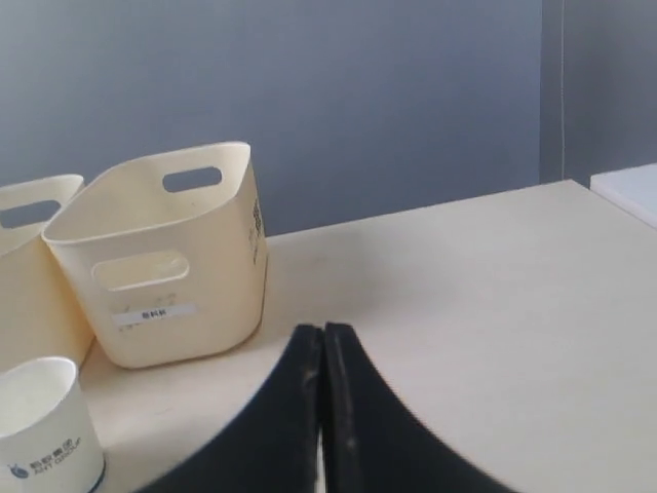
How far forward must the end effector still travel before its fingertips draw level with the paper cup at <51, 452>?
6.1 in
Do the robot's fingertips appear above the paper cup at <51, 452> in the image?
yes
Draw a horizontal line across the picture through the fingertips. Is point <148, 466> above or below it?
below
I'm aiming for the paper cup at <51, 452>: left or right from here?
left
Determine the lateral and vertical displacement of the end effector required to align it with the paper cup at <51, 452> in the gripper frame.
left 6.8 in, then down 7.0 in
